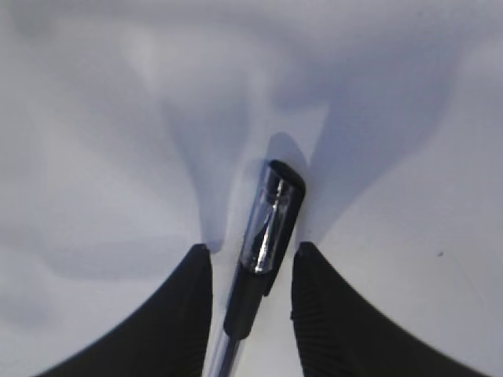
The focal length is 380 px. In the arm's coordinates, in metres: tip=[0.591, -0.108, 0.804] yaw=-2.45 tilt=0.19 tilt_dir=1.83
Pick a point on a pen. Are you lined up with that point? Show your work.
Pen: pixel (281, 188)
Where the gripper would land: (249, 254)
Offset right in the picture ≈ 0.008 m
Offset up in the picture ≈ 0.024 m
Picture right, in the arm's axes = (cos(yaw), sin(yaw)) = (cos(-2.45), sin(-2.45)) = (-0.770, -0.638)
Picture up, in the arm's axes = (-sin(yaw), cos(yaw)) = (0.638, -0.770)
Move = offset right × picture right + offset up × picture up = 0.008 × (-0.770, -0.638) + 0.024 × (0.638, -0.770) = (0.009, -0.024) m
Target = tip + move = (0.591, -0.108) + (0.009, -0.024) = (0.600, -0.132) m
Distance to move = √(0.009² + (-0.024)²) = 0.026 m
Lined up (within 0.02 m)? 0.026 ≥ 0.02, so no
